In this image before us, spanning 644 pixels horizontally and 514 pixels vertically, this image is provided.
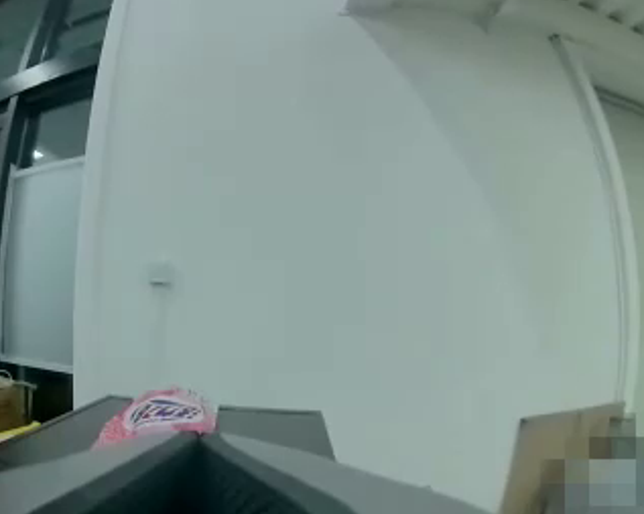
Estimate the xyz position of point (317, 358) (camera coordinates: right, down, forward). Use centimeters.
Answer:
(-0.2, 32.7, 98.9)

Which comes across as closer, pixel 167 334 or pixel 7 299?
pixel 167 334

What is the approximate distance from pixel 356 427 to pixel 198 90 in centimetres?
138.2

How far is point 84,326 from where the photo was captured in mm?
890

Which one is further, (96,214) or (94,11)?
(94,11)

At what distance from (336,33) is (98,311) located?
1491 millimetres

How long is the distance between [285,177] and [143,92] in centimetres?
73.8

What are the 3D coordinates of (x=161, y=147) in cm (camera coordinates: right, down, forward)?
(-58.8, -44.5, 104.5)

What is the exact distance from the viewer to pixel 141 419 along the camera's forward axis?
1.490 feet

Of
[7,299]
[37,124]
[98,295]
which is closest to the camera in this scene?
[98,295]

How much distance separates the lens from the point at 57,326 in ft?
3.87

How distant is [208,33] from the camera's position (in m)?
1.15

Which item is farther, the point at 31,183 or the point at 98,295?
the point at 31,183

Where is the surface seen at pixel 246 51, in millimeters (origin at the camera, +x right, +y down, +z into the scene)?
(-250, -857, 1145)

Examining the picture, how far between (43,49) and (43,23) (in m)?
0.29

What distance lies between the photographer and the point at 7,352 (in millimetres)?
1101

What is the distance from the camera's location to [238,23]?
1.17 m

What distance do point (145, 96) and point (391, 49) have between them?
40.56 inches

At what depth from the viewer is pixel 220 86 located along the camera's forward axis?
43.62 inches

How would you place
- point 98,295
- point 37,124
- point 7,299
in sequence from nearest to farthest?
point 98,295, point 7,299, point 37,124

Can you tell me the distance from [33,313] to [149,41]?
1.59m

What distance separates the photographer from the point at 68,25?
162.8 centimetres

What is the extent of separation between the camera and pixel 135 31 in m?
1.13
